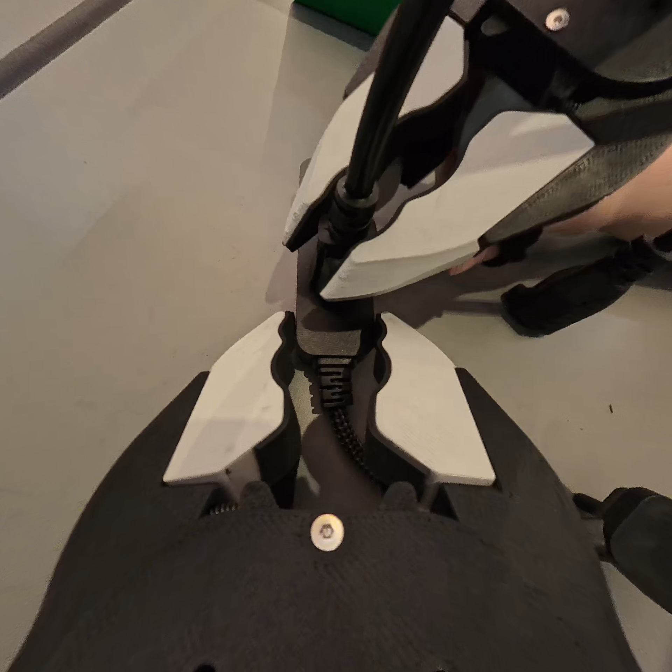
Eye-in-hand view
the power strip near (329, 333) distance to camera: 12.7 centimetres
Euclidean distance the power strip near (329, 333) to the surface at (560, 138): 10.1 centimetres
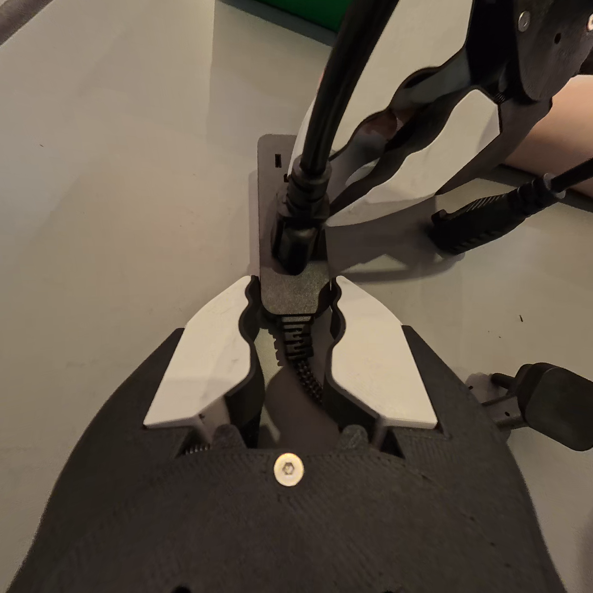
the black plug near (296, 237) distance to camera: 10.8 centimetres
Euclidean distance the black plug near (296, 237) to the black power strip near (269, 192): 5.3 centimetres
